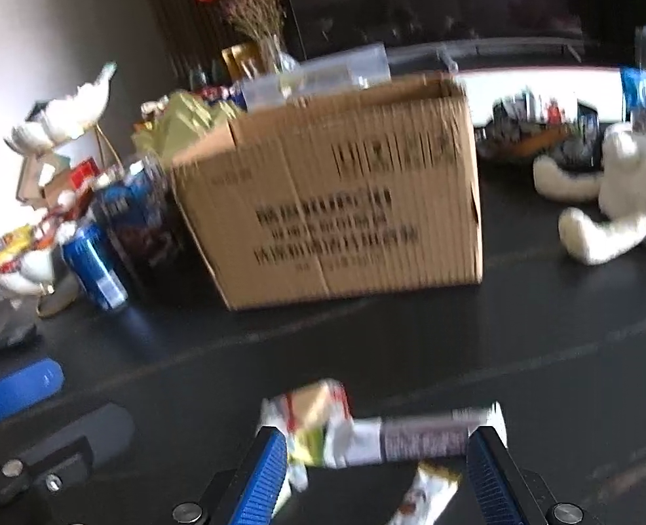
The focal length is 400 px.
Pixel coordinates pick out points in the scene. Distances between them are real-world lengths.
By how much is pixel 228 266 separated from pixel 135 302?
0.636ft

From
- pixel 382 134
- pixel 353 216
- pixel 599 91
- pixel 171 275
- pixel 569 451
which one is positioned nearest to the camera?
pixel 569 451

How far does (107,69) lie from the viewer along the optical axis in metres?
0.583

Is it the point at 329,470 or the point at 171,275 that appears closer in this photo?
the point at 329,470

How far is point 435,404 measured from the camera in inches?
9.37

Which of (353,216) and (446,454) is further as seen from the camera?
(353,216)

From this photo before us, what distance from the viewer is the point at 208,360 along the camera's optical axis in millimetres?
337

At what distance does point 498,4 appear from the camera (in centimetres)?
127.0

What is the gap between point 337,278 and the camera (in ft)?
1.097

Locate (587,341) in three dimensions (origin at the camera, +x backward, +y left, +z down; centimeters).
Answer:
(-23.8, -18.6, 5.1)

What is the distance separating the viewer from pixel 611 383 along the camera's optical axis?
0.205 m

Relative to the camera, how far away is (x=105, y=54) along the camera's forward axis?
101.13 inches

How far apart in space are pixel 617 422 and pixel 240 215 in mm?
304

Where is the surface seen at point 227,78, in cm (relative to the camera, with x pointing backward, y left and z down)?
(-163.1, 43.7, -82.2)

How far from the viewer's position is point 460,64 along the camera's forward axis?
1307mm

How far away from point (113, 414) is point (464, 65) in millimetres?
1508

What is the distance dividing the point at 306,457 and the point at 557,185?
0.374 metres
